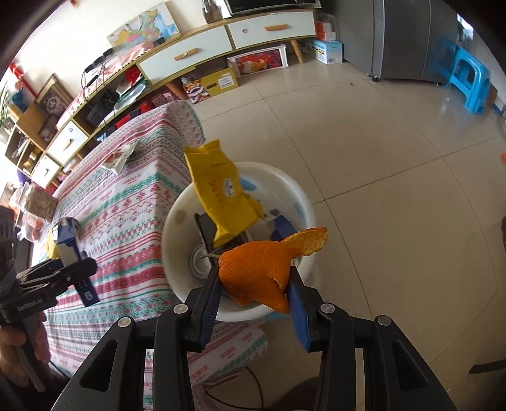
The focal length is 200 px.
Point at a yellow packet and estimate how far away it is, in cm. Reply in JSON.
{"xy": [218, 196], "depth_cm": 21.5}
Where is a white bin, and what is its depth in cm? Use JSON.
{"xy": [176, 222], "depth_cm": 24.3}
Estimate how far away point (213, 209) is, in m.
0.209
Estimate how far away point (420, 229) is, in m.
0.415
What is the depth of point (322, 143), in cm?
59.7
